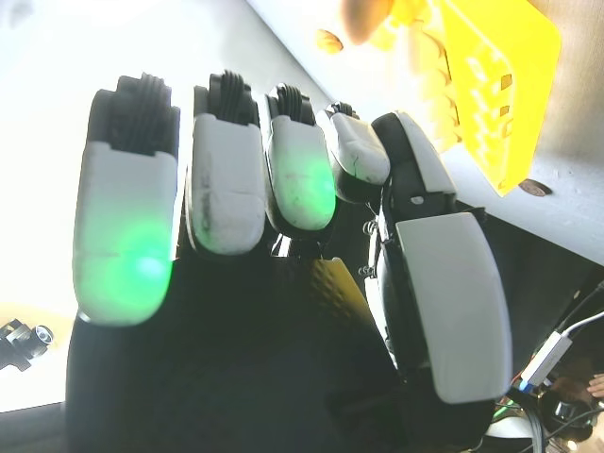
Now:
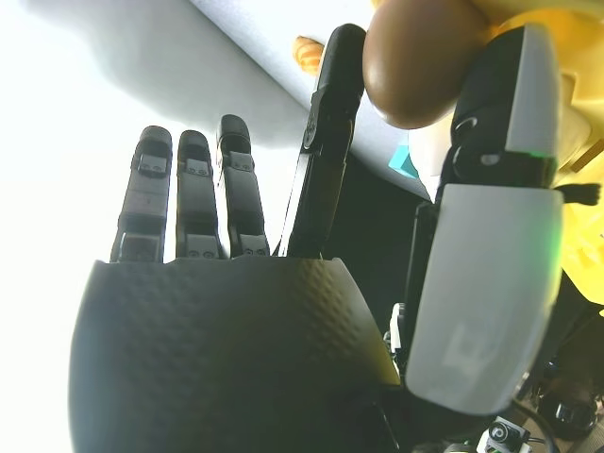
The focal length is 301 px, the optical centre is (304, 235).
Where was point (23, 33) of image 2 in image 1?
[173, 19]
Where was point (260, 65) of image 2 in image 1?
[295, 57]
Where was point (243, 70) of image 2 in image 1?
[283, 60]
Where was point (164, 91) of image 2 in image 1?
[236, 64]
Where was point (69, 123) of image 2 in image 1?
[182, 73]
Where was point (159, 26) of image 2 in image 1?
[239, 25]
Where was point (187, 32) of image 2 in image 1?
[254, 30]
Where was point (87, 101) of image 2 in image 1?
[194, 62]
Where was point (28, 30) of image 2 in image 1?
[176, 18]
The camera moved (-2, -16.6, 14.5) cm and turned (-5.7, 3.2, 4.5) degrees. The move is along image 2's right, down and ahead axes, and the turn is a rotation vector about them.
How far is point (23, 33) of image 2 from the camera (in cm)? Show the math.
Same point in image 1: (173, 19)
Lens distortion: too large to triangulate
Estimated depth ≈ 19.7 cm
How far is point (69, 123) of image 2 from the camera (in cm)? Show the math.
Same point in image 1: (182, 73)
Lens distortion: too large to triangulate
Estimated depth ≈ 24.3 cm
